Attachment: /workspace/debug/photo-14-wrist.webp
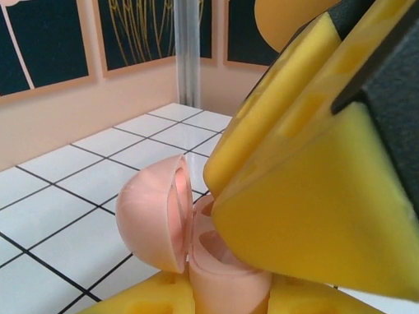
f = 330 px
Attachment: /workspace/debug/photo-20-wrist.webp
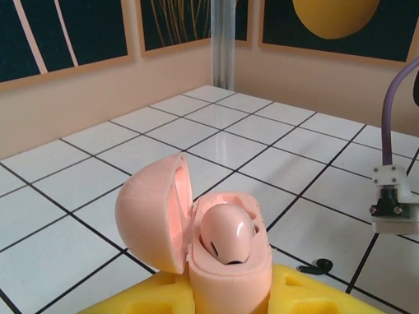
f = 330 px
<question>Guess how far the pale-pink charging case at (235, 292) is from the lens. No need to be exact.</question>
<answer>About 7 cm.</answer>
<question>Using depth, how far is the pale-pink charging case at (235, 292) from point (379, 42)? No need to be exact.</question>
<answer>Just about 67 cm.</answer>
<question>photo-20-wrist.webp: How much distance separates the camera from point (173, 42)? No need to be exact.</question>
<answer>Looks like 71 cm.</answer>
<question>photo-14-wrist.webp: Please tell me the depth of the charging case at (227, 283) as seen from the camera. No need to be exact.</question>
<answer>Roughly 7 cm.</answer>
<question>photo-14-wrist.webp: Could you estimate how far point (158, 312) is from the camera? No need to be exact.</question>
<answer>That's 7 cm.</answer>
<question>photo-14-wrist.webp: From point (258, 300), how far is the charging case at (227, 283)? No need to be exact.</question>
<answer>Roughly 1 cm.</answer>
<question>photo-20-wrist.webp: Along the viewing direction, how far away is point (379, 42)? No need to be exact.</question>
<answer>Looks like 61 cm.</answer>
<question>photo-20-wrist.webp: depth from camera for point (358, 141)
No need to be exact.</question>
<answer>About 55 cm.</answer>
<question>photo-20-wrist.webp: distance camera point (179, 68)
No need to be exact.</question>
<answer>That's 74 cm.</answer>
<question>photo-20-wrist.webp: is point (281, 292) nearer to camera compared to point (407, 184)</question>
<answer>Yep</answer>
